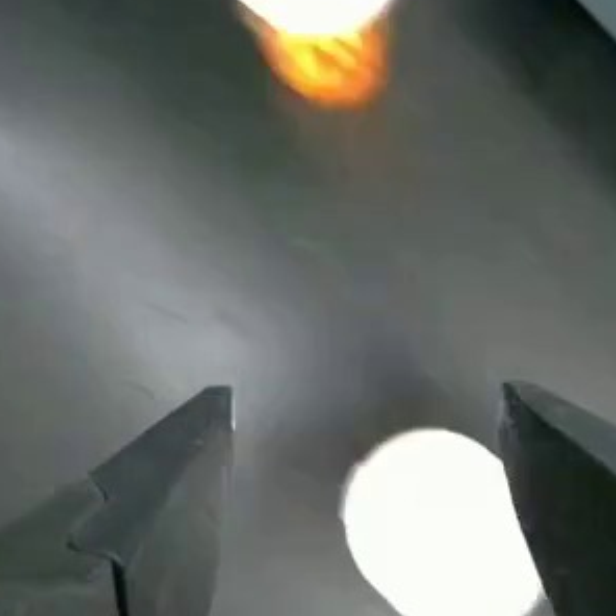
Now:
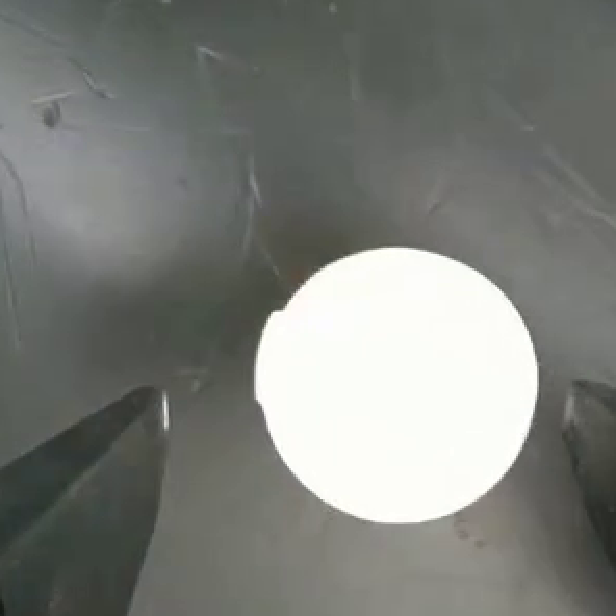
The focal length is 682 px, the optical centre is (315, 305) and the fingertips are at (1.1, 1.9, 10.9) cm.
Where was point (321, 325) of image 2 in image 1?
[397, 474]
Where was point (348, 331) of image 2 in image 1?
[414, 481]
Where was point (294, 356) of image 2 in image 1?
[372, 491]
